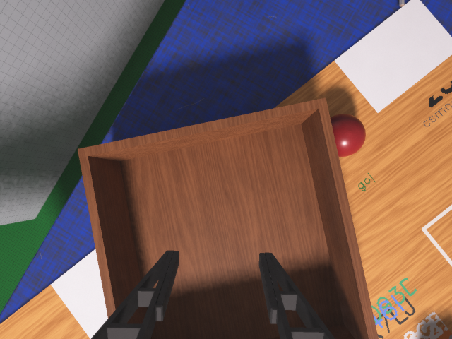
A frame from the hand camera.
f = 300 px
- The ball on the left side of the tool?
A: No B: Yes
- A
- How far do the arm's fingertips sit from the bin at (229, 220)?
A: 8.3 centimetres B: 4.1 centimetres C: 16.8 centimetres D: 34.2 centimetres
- C
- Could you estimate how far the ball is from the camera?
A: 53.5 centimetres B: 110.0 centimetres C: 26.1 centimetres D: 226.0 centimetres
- C
